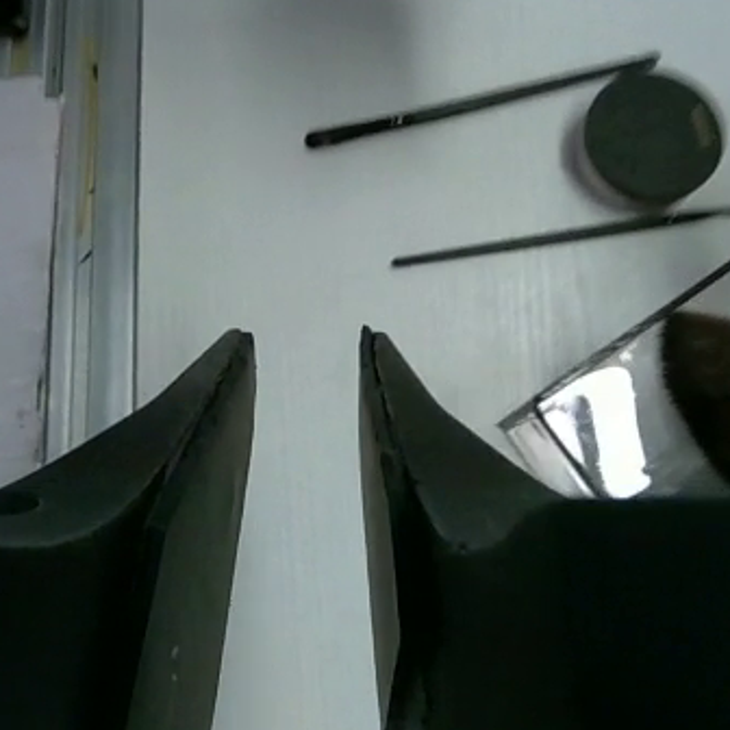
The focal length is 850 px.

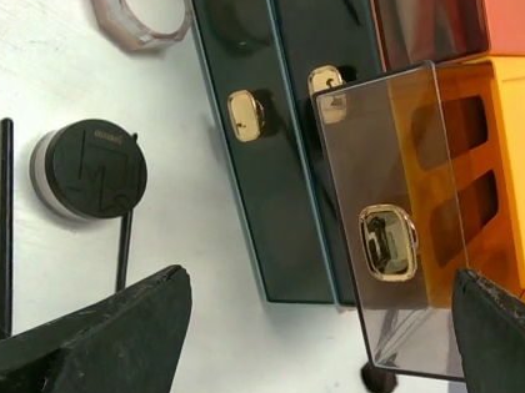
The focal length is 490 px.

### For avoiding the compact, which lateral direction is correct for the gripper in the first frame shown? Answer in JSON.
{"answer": "left"}

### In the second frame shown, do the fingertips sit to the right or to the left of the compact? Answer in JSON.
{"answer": "right"}

